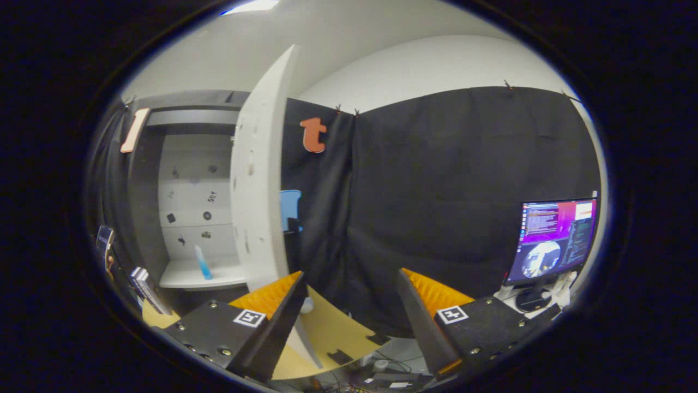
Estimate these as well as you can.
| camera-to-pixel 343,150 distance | 105.6 cm |
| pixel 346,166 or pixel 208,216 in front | pixel 208,216 |
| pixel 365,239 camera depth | 103.5 cm |
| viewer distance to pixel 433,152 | 75.0 cm |
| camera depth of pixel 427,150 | 76.8 cm |
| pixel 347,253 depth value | 115.0 cm |
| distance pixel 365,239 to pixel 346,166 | 52.0 cm |
